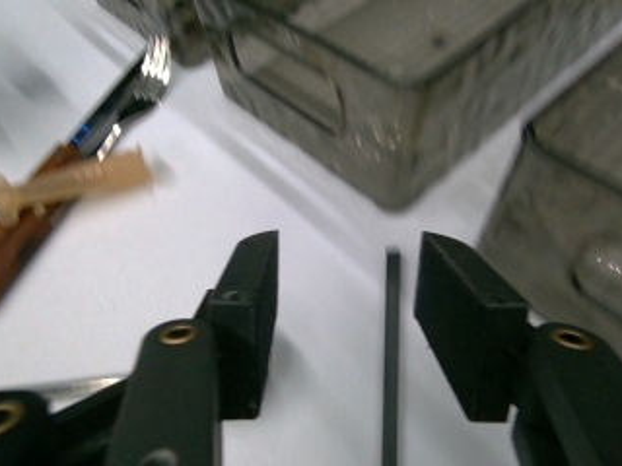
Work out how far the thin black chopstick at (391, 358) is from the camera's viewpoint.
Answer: 16.7 cm
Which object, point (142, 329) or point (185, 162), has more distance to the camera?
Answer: point (185, 162)
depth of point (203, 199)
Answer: 22.5 cm
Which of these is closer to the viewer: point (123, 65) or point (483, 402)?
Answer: point (483, 402)
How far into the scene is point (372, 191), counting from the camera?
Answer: 20.4 cm
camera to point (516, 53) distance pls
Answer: 18.3 cm
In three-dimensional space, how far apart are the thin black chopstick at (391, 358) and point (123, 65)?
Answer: 27.9 cm
